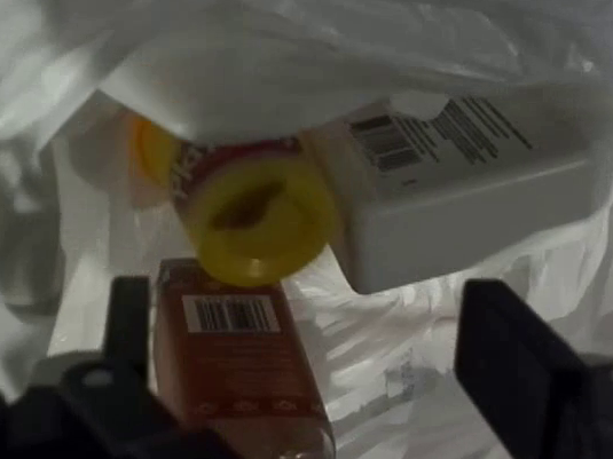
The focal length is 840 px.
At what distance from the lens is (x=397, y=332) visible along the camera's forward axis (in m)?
0.314

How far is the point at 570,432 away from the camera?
0.128 meters

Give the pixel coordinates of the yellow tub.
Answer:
(262, 223)

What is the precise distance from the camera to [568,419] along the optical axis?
13.0 cm

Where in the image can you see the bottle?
(236,369)

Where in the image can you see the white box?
(465, 204)

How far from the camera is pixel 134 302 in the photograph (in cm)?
14.6

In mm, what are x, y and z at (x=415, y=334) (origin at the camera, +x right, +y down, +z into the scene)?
(38, 38, 316)

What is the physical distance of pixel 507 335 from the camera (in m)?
0.153

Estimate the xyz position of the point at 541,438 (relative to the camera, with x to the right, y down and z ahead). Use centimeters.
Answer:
(3.6, 3.3, 14.2)

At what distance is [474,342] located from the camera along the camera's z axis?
167 mm

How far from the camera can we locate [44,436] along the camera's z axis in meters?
0.112

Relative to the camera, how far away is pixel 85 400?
0.114 meters
